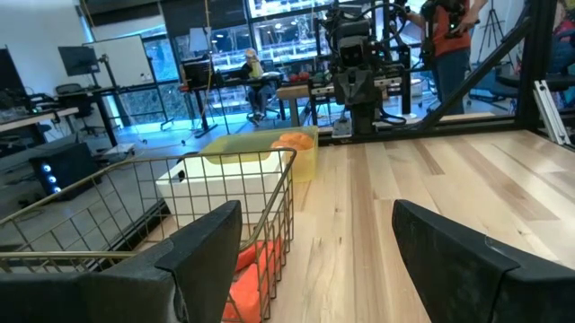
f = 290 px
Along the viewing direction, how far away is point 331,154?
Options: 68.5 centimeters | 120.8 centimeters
68.5 centimeters
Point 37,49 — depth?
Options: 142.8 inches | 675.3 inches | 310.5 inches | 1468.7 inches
142.8 inches
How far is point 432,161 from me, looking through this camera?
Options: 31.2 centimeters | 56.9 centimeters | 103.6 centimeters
56.9 centimeters
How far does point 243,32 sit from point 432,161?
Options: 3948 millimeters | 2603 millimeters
3948 millimeters
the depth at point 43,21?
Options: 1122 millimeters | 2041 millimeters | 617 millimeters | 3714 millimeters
3714 millimeters
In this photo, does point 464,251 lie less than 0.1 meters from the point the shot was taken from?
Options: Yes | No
Yes
